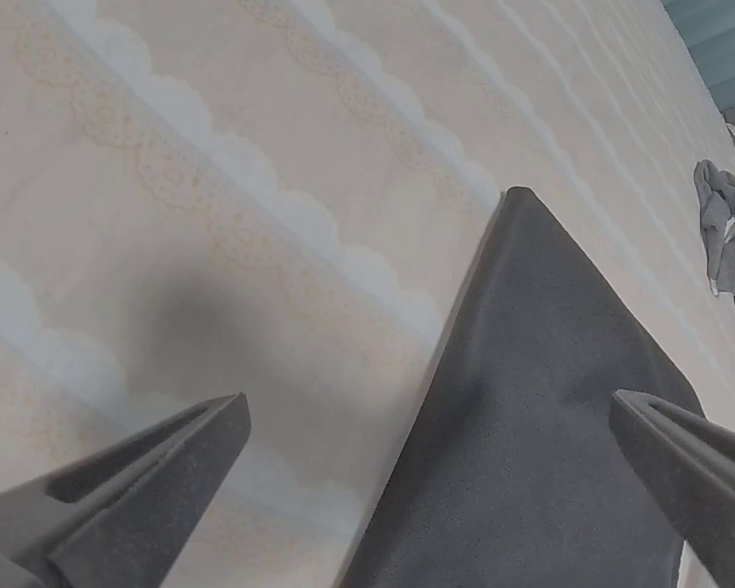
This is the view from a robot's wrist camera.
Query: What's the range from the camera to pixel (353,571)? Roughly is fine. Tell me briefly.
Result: Around 12 centimetres.
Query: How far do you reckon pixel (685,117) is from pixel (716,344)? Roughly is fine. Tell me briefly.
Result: Straight line: 41 centimetres.
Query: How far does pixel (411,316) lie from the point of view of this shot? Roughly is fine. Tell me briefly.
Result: Estimated at 15 centimetres.
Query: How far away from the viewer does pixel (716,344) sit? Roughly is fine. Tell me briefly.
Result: Maybe 40 centimetres.
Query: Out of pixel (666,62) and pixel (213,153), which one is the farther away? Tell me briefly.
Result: I'd go with pixel (666,62).
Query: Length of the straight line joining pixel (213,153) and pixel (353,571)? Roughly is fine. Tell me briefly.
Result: I get 14 centimetres.
